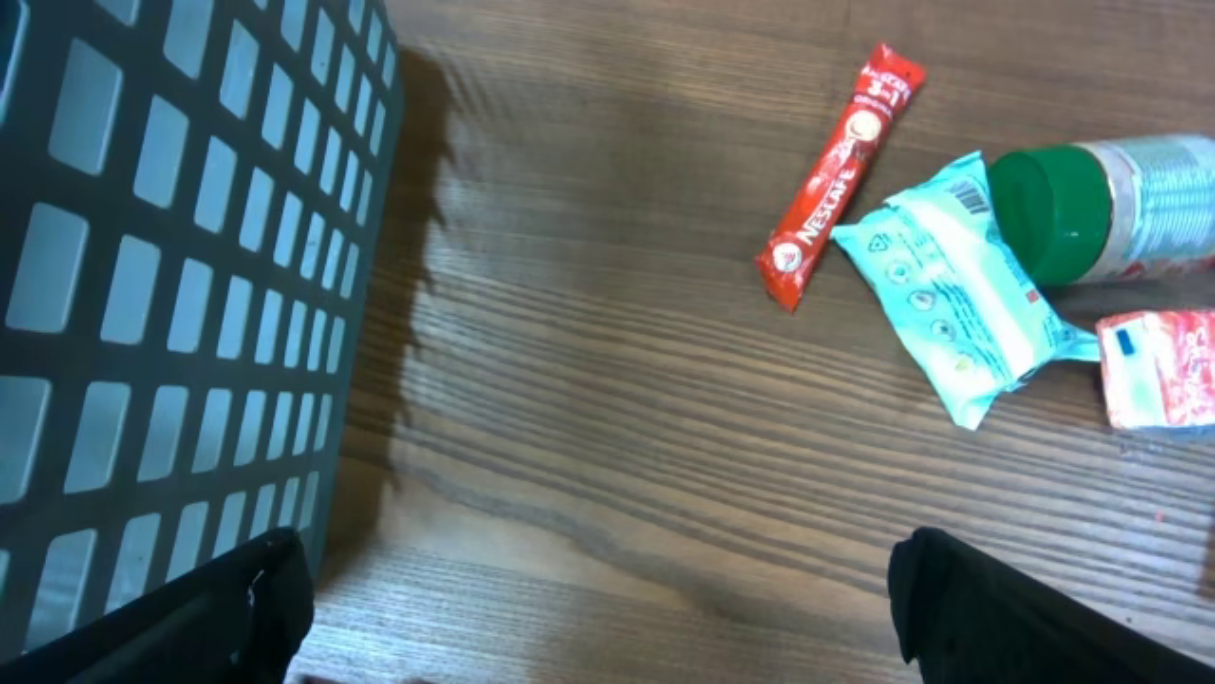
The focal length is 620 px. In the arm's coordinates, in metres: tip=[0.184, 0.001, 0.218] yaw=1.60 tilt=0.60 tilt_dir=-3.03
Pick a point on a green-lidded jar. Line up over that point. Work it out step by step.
Green-lidded jar: pixel (1103, 202)
Going straight down, the gripper lands at: (629, 468)
Offset right in the image ≈ 0.208 m
Offset up in the image ≈ 0.121 m
Image right, in the arm's axes = (cos(yaw), sin(yaw)) = (cos(1.60), sin(1.60)) = (-0.029, 1.000)
Image up, in the arm's axes = (-sin(yaw), cos(yaw)) = (-1.000, -0.029)
Move = offset right * image right + offset up * image up = 0.208 * (-0.029, 1.000) + 0.121 * (-1.000, -0.029) = (-0.127, 0.204) m
Goal = tip + move = (0.184, 0.001) + (-0.127, 0.204) = (0.057, 0.205) m
Length of the move = sqrt((-0.127)^2 + 0.204^2) = 0.240 m
Lined up before moving (within 0.02 m)? 0.240 >= 0.02, so no
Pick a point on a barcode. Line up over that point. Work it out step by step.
Barcode: pixel (963, 190)
Going straight down, the gripper lands at: (629, 468)
Offset right in the image ≈ 0.164 m
Offset up in the image ≈ 0.138 m
Image right, in the arm's axes = (cos(yaw), sin(yaw)) = (cos(1.60), sin(1.60)) = (-0.029, 1.000)
Image up, in the arm's axes = (-sin(yaw), cos(yaw)) = (-1.000, -0.029)
Move = offset right * image right + offset up * image up = 0.164 * (-0.029, 1.000) + 0.138 * (-1.000, -0.029) = (-0.143, 0.160) m
Goal = tip + move = (0.184, 0.001) + (-0.143, 0.160) = (0.041, 0.161) m
Length of the move = sqrt((-0.143)^2 + 0.160^2) = 0.215 m
Lined up before moving (within 0.02 m)? 0.215 >= 0.02, so no
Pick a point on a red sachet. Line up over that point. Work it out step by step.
Red sachet: pixel (893, 76)
Going straight down, the gripper lands at: (629, 468)
Offset right in the image ≈ 0.142 m
Offset up in the image ≈ 0.212 m
Image right, in the arm's axes = (cos(yaw), sin(yaw)) = (cos(1.60), sin(1.60)) = (-0.029, 1.000)
Image up, in the arm's axes = (-sin(yaw), cos(yaw)) = (-1.000, -0.029)
Move = offset right * image right + offset up * image up = 0.142 * (-0.029, 1.000) + 0.212 * (-1.000, -0.029) = (-0.216, 0.136) m
Goal = tip + move = (0.184, 0.001) + (-0.216, 0.136) = (-0.032, 0.137) m
Length of the move = sqrt((-0.216)^2 + 0.136^2) = 0.255 m
Lined up before moving (within 0.02 m)? 0.255 >= 0.02, so no
